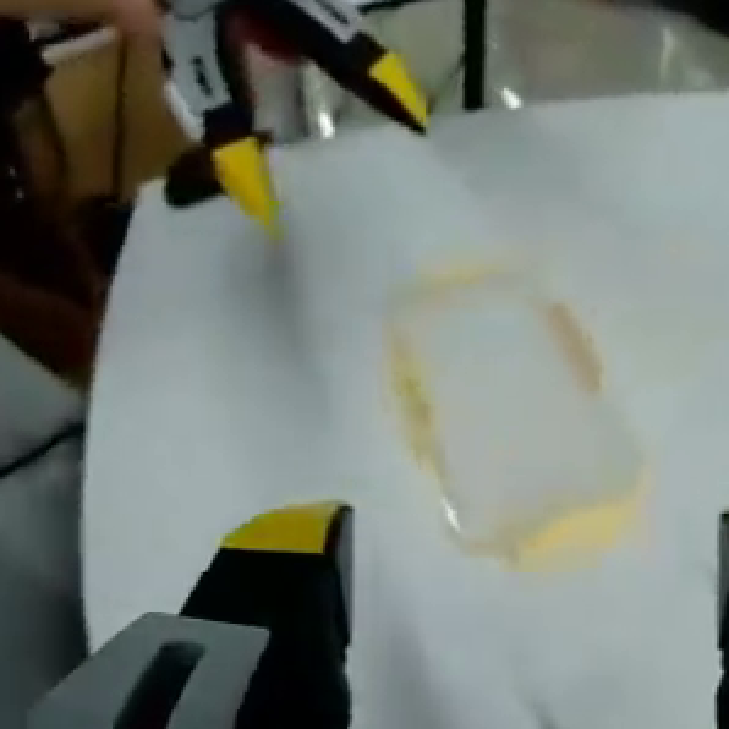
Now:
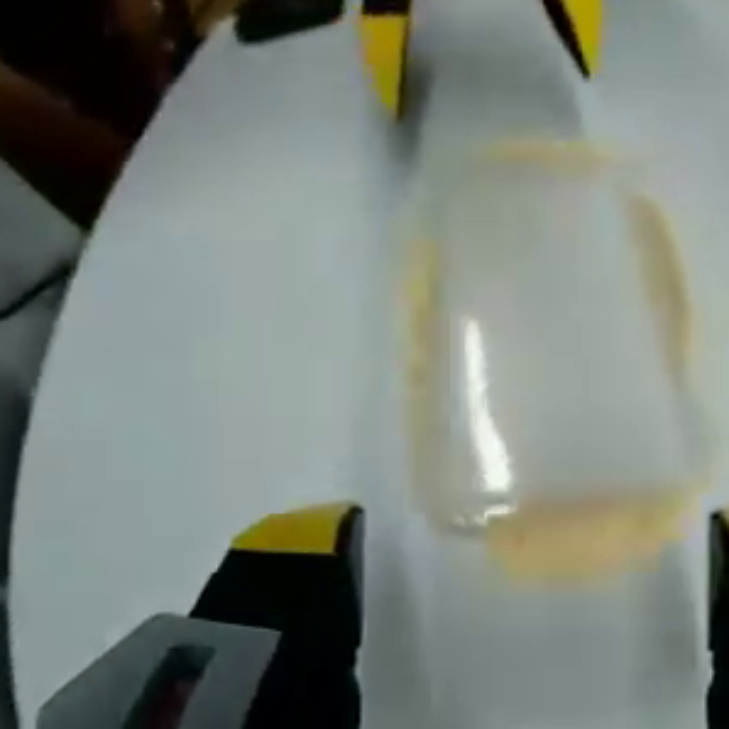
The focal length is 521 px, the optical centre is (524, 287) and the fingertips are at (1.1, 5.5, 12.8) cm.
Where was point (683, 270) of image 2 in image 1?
[590, 341]
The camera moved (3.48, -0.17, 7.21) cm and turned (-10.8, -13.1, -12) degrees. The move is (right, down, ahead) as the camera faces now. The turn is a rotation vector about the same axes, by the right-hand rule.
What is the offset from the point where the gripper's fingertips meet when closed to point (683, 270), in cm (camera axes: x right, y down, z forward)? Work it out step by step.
In image 1: (590, 341)
Lens distortion: too large to triangulate
Estimated depth: about 22.6 cm
Right of the camera: about 7.1 cm
Down from the camera: about -0.8 cm
Offset = (right, down, depth) - fingertips = (7.1, -0.8, 22.6) - (1.1, 5.5, 12.8) = (6.0, -6.3, 9.8) cm
Between the fingers? no
